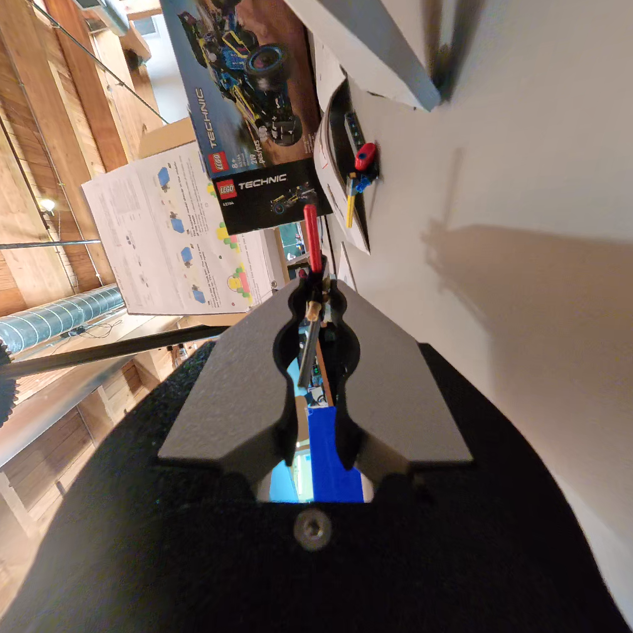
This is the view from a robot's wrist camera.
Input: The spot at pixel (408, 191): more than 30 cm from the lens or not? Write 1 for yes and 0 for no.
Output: 0
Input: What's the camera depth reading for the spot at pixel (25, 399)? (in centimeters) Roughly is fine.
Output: It's 224 cm away.
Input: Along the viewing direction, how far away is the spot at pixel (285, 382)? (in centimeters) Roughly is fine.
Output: 8 cm or so.
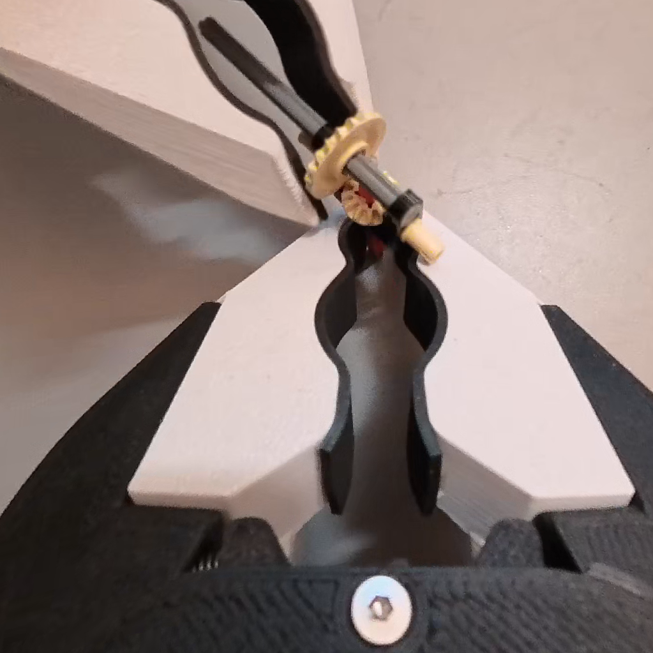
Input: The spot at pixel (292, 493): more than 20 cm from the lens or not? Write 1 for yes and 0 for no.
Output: 0
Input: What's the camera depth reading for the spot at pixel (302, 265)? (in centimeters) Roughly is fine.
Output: It's 11 cm away.
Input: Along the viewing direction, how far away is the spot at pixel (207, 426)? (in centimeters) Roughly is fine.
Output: 8 cm or so.
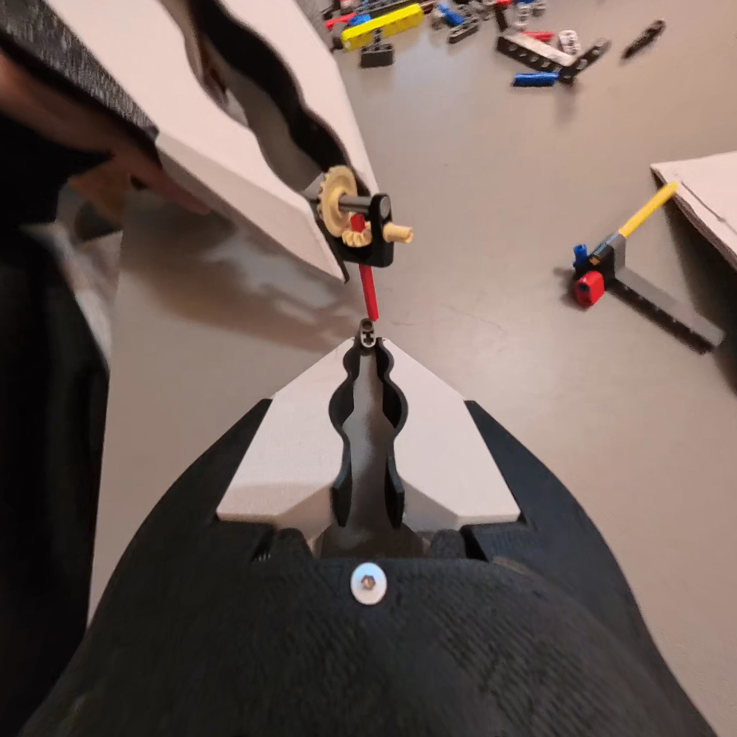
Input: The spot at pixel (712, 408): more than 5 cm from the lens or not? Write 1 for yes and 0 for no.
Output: 1
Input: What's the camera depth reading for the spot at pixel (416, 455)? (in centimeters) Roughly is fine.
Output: It's 8 cm away.
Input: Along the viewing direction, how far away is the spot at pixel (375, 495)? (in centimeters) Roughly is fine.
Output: 14 cm or so.
